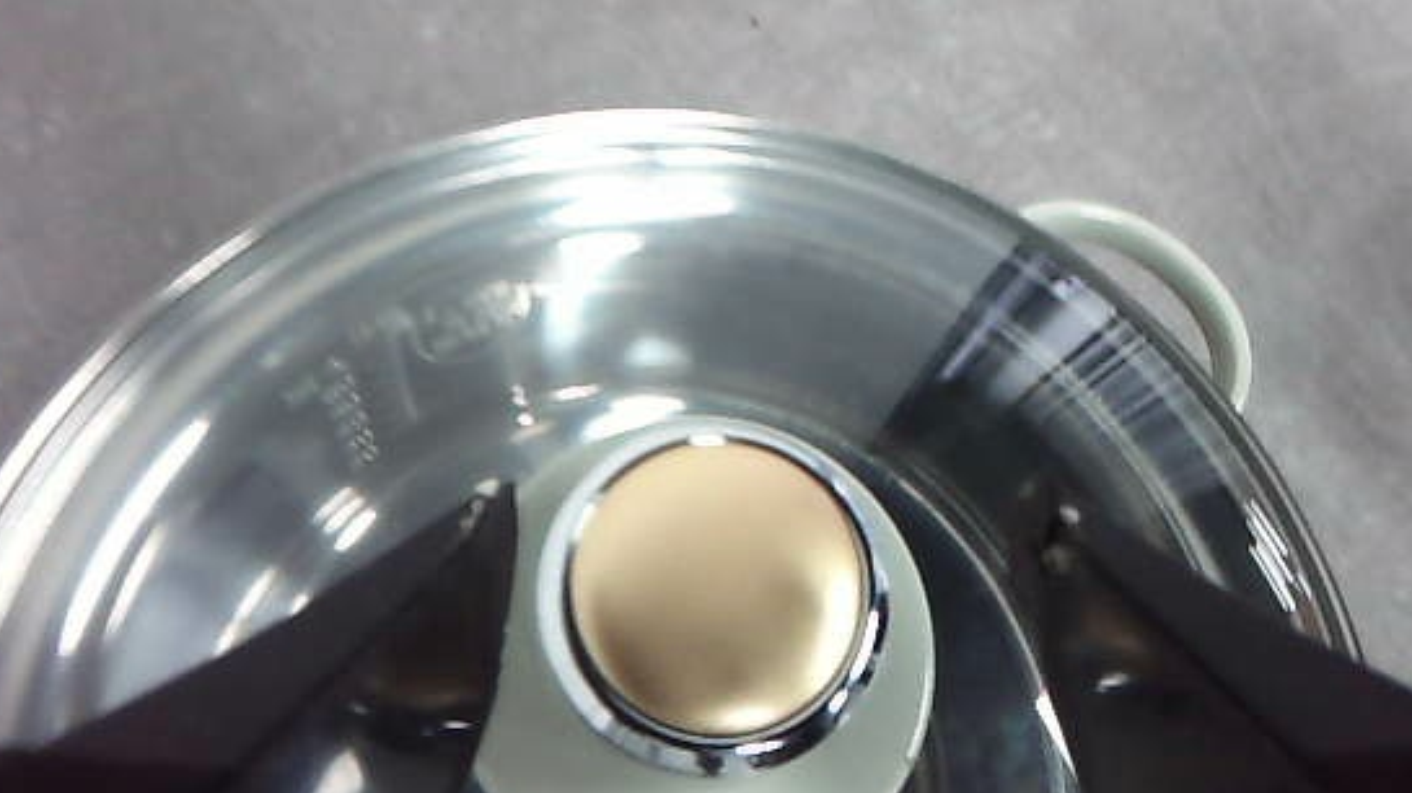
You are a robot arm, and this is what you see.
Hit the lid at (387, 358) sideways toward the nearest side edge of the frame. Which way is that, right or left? left
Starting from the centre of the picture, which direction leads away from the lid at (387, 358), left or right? right
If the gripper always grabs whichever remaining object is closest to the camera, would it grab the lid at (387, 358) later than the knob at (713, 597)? yes
